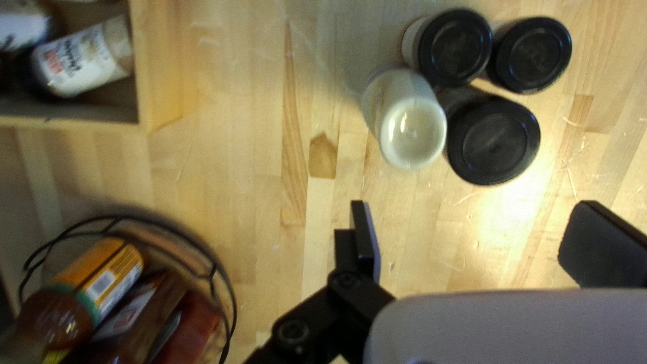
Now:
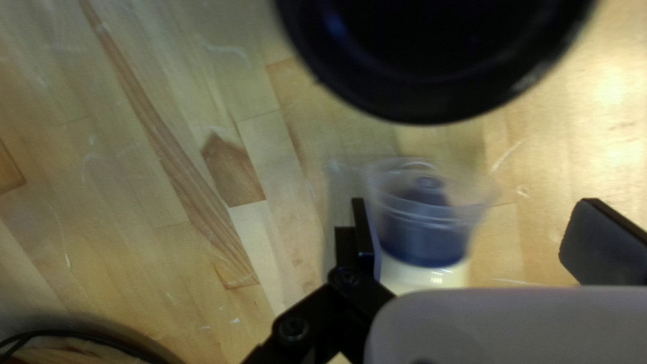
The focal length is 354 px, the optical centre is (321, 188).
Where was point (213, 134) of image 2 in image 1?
[323, 133]
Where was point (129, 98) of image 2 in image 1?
[283, 95]
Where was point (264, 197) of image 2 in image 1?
[334, 177]
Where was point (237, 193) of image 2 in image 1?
[319, 170]
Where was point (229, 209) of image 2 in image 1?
[309, 178]
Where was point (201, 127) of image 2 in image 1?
[318, 127]
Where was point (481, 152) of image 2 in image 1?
[457, 191]
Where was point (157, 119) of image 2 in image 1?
[294, 113]
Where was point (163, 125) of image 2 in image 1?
[296, 117]
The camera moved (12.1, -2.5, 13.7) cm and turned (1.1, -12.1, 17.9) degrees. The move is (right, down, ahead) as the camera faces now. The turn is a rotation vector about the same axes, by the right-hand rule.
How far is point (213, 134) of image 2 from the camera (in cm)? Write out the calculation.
In image 1: (323, 133)
Lens distortion: small
With the camera's turn undone = (323, 133) rotated by (-1.1, 12.1, -17.9) degrees = (381, 129)
Disparity in x = 381 − 213 = 168 px
Pixels from centre = 381 − 321 = 60 px
Depth = (focal length × move right − pixels from centre × move ahead) / disparity = (354 × 12.1 − 60 × 13.7) / 168 = (4283.4 − 822) / 168 = 3461.4 / 168 = 20.6 cm
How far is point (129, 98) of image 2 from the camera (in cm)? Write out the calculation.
In image 1: (283, 95)
Lens distortion: small
With the camera's turn undone = (283, 95) rotated by (-1.1, 12.1, -17.9) degrees = (331, 107)
Disparity in x = 331 − 129 = 202 px
Pixels from centre = 331 − 321 = 10 px
Depth = (focal length × move right − pixels from centre × move ahead) / disparity = (354 × 12.1 − 10 × 13.7) / 202 = (4283.4 − 137) / 202 = 4146.4 / 202 = 20.5 cm
